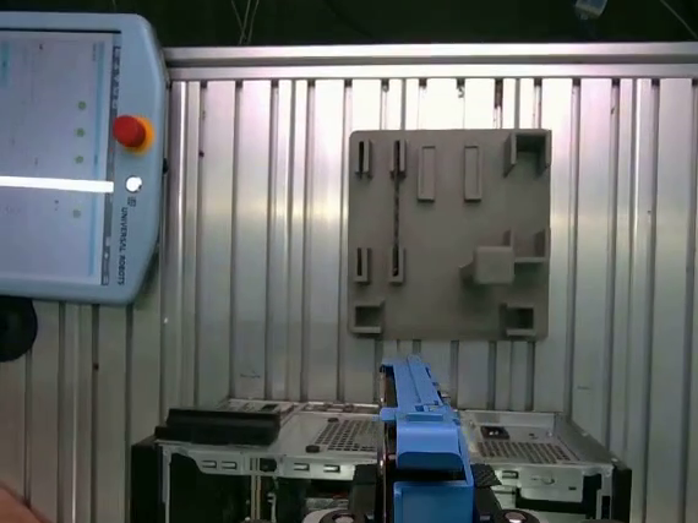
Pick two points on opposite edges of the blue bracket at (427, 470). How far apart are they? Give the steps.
Real span ≈ 1.9 cm
Endpoints: (398, 473), (469, 467)
Apparent span = √((469 - 398)² + (473 - 467)²) = 71 px
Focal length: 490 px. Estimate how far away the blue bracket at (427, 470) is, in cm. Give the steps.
Depth = focal length × real span / apparent span = 490 × 1.9 / 71 = 13.1 cm
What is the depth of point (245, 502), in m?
0.51
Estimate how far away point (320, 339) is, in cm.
52.4
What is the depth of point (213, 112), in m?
0.53
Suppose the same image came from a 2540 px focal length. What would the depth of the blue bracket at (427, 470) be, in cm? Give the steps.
Depth = focal length × real span / apparent span = 2540 × 1.9 / 71 = 68.0 cm
